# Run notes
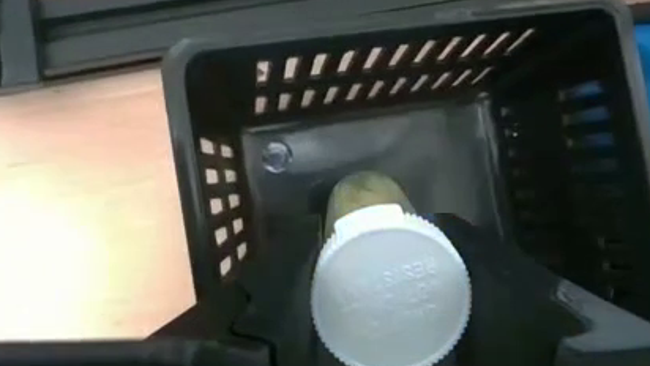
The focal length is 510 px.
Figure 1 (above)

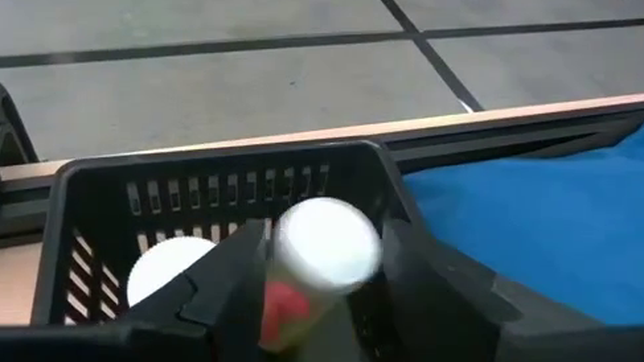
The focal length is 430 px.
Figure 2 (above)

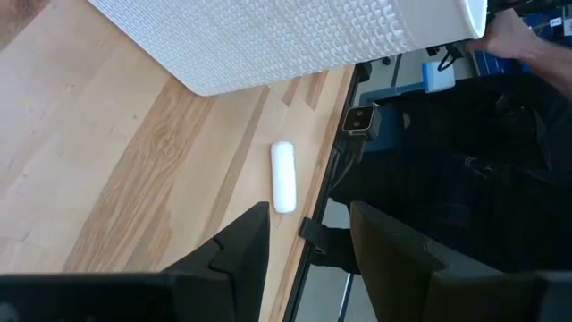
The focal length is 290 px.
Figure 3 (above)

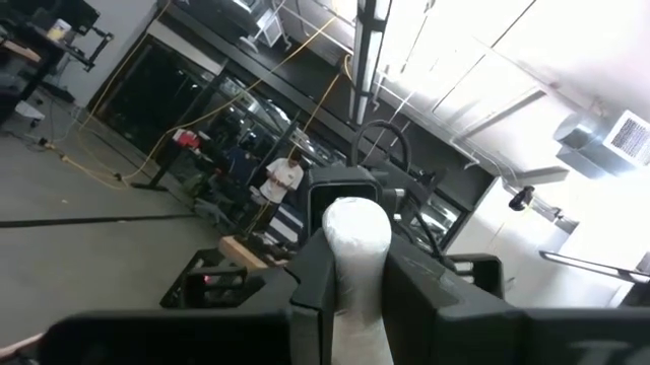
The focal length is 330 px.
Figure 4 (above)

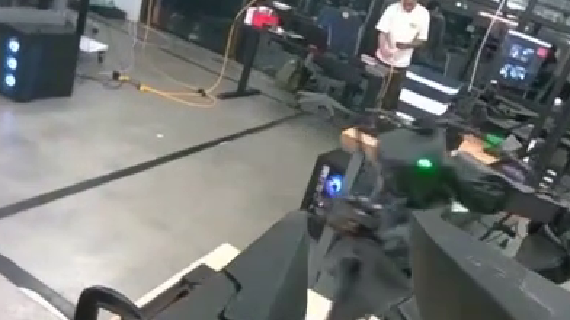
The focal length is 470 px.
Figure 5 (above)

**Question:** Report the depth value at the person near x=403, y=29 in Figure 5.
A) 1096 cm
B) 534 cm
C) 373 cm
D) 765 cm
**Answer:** C) 373 cm

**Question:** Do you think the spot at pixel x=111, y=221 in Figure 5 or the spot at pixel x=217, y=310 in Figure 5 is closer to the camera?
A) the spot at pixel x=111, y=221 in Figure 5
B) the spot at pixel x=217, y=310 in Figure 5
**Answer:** B) the spot at pixel x=217, y=310 in Figure 5

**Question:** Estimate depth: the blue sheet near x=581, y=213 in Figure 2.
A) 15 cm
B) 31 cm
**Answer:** A) 15 cm

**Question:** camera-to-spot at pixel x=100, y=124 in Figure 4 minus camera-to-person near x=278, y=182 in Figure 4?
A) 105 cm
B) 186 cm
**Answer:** A) 105 cm

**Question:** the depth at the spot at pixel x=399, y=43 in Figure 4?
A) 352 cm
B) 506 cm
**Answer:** A) 352 cm

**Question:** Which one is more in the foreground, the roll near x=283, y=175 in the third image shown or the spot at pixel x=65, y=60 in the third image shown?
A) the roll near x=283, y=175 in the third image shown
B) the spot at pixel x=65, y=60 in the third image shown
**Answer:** B) the spot at pixel x=65, y=60 in the third image shown

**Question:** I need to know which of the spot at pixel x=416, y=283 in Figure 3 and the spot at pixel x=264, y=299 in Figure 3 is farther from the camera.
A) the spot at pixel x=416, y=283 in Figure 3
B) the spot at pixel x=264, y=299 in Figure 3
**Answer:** B) the spot at pixel x=264, y=299 in Figure 3

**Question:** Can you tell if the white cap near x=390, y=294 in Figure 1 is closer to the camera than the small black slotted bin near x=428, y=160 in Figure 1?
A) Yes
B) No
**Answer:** A) Yes

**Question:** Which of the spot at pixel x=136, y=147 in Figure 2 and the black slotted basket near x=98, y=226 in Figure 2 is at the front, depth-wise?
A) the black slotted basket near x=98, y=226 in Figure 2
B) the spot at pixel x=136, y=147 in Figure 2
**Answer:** A) the black slotted basket near x=98, y=226 in Figure 2

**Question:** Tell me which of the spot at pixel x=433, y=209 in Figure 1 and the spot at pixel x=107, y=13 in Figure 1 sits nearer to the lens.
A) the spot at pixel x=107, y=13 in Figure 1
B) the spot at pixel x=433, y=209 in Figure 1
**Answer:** A) the spot at pixel x=107, y=13 in Figure 1

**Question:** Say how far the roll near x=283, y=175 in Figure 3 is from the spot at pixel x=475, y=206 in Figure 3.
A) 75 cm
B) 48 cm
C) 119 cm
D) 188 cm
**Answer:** B) 48 cm

